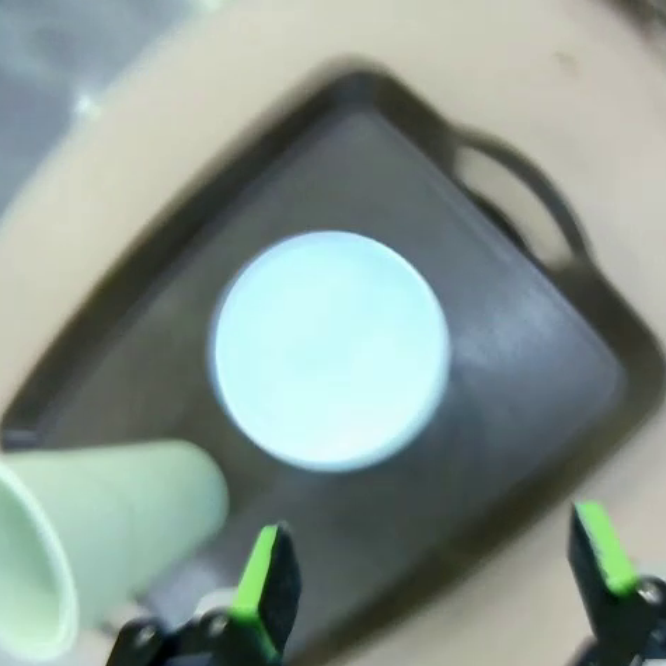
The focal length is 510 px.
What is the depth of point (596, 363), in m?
0.274
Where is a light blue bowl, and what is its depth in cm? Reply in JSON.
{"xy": [328, 349], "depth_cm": 24.6}
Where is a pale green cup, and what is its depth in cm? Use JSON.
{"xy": [75, 539], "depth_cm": 14.9}
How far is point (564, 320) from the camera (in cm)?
27.6
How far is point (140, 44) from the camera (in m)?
1.084
